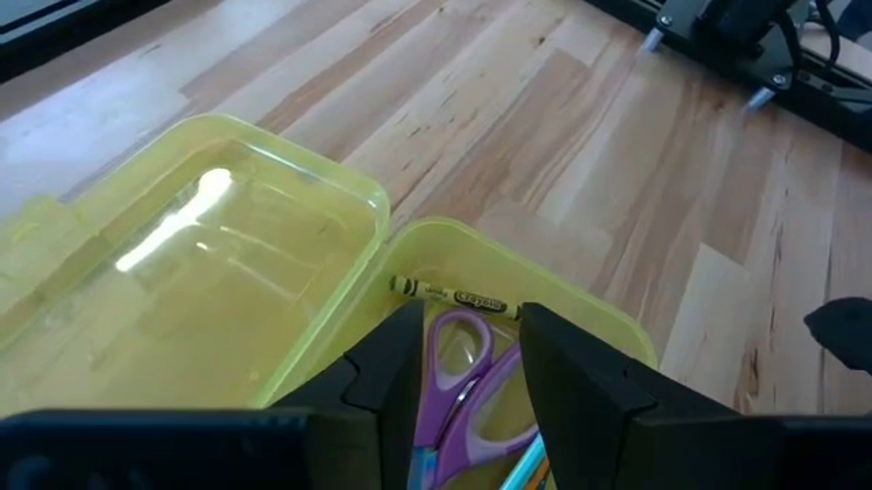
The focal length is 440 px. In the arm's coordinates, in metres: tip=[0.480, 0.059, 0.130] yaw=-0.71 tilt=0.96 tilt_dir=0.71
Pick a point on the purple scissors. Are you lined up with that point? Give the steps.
Purple scissors: pixel (453, 449)
Spot straight below the gripper: (410, 428)
Gap right in the picture ≈ 0.018 m
Gap up in the picture ≈ -0.011 m
Picture right, in the arm's axes = (cos(yaw), sin(yaw)) = (cos(-0.71), sin(-0.71)) = (0.758, -0.652)
Picture up, in the arm's axes = (-sin(yaw), cos(yaw)) = (0.652, 0.758)
Move = gap right × picture right + gap up × picture up = 0.018 × (0.758, -0.652) + (-0.011) × (0.652, 0.758) = (0.006, -0.020) m
Target = tip + move = (0.480, 0.059) + (0.006, -0.020) = (0.486, 0.039) m
Length of the move = √(0.006² + (-0.020)²) = 0.021 m
Lined up (within 0.02 m)? 0.021 ≥ 0.02, so no
